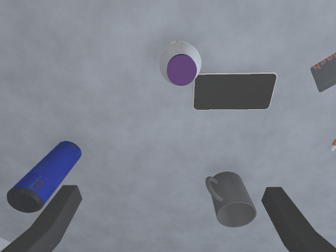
- Give me the direct distance from the mug seen at (x=228, y=195) to the phone seen at (x=233, y=90).
- 20.4 cm
- Where along the depth axis is the mug seen at (x=228, y=195), counting from the camera?
- 34.8 cm
- Compute the depth of the can seen at (x=44, y=178) in camera coordinates.
- 28.4 cm
- The point at (x=108, y=79) vs the bottle seen at (x=180, y=63): how much deeper into the scene is the first?
- 14.2 cm
- If I drew a straight line from the bottle seen at (x=180, y=63) to the point at (x=306, y=109), how long would it be?
- 29.7 cm
- the depth at the point at (x=306, y=109)?
- 32.6 cm
